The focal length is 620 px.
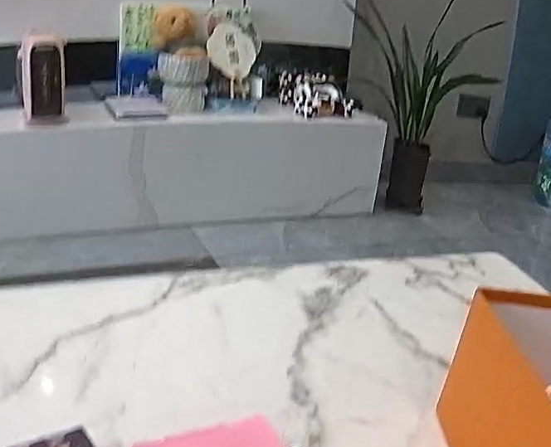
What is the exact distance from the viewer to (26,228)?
151.7cm

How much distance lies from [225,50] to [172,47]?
0.503 feet

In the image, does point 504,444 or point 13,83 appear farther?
point 13,83

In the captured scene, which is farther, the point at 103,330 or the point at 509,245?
the point at 509,245

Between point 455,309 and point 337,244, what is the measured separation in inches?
43.16

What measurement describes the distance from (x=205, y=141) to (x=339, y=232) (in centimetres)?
47.4

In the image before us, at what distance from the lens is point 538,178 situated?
93.76 inches

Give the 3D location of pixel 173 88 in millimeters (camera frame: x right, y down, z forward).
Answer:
(-270, -376, 1666)

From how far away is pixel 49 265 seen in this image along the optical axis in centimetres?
143.4

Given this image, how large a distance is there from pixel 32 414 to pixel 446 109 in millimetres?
2160

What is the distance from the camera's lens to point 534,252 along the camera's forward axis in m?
1.928

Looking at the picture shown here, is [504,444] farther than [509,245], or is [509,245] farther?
[509,245]

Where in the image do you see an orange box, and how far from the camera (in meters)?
(519, 425), 0.354 meters

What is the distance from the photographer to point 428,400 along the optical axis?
500mm

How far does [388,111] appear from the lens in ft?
7.136

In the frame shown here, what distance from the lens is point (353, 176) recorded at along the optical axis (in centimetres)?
188.7

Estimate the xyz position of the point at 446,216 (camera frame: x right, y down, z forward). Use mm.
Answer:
(586, -35, 2072)

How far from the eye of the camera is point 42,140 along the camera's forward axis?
1.449 meters
